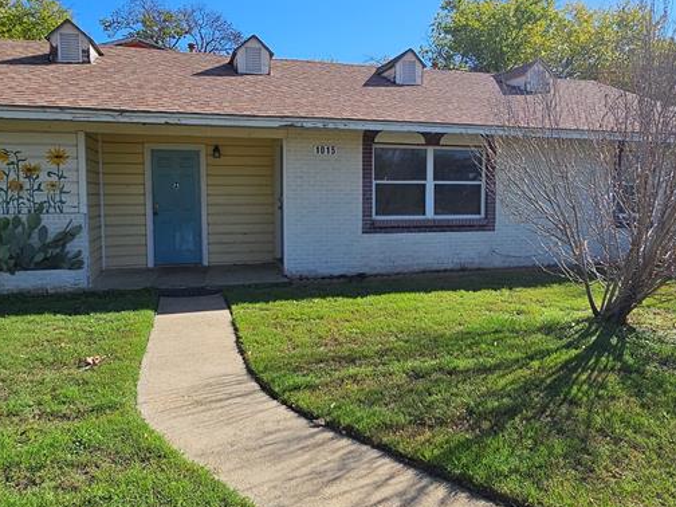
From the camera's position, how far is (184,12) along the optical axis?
29758 millimetres

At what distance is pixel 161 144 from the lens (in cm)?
1025

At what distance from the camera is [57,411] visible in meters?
4.11

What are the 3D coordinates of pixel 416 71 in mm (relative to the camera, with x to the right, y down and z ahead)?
(1853, -4256, 12113)

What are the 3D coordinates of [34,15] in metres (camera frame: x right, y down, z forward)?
(-12.60, -10.01, 22.68)

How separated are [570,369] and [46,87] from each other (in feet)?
28.1

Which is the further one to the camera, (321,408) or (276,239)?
(276,239)

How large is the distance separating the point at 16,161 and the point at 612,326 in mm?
8598

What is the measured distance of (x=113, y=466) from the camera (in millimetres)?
3316

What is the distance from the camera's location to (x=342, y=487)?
3.08 m

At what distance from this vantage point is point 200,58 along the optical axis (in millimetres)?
11899

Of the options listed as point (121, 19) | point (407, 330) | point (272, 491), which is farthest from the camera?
point (121, 19)

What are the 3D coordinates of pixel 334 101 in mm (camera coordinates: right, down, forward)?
(-37, -2896, 9953)

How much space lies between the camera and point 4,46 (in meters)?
10.6

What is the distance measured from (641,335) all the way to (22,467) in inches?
218

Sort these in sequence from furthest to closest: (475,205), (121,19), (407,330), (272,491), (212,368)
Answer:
1. (121,19)
2. (475,205)
3. (407,330)
4. (212,368)
5. (272,491)

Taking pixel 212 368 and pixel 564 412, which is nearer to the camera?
pixel 564 412

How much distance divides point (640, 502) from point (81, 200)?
8403mm

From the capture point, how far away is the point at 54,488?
121 inches

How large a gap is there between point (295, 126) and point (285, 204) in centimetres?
139

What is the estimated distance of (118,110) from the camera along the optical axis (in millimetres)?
8022

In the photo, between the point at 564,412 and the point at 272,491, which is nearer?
the point at 272,491

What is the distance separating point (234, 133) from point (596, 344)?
21.5 feet
